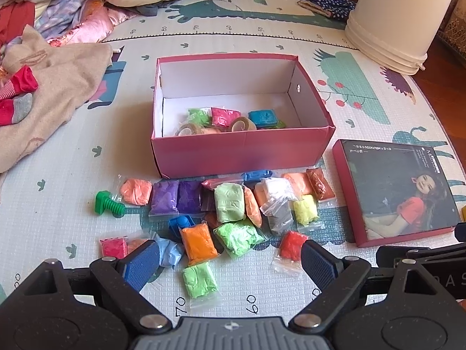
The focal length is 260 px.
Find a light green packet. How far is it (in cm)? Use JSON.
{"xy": [199, 279], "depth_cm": 35.2}
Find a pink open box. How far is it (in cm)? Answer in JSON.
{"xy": [243, 152], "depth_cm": 40.5}
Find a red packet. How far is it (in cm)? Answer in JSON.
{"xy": [292, 245], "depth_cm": 38.6}
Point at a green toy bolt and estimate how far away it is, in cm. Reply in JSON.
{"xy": [110, 204], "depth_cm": 39.1}
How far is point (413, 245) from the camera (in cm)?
40.9
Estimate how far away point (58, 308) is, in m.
0.056
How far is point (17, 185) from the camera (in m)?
0.411
